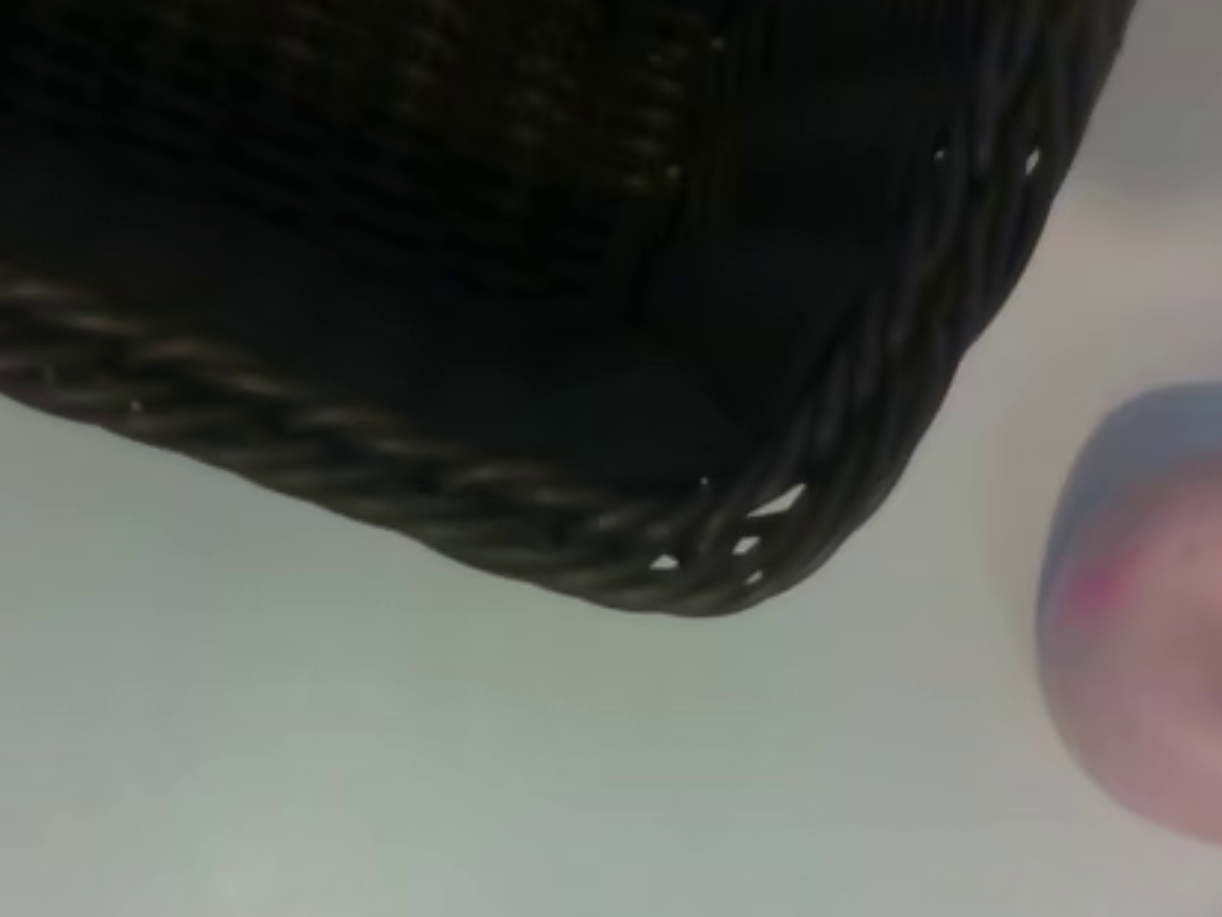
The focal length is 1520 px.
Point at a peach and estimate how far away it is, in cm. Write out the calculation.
Pixel: (1214, 630)
Edges: (1198, 464), (1198, 835)
Apparent span = 835 − 464 = 371 px
Physical span ≈ 4.9 cm
Distance from the camera = focal length × physical span ÷ apparent span = 1520 × 4.9 ÷ 371 = 20.1 cm
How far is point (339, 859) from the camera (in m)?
0.232
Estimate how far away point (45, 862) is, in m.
0.235
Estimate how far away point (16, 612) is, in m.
0.234
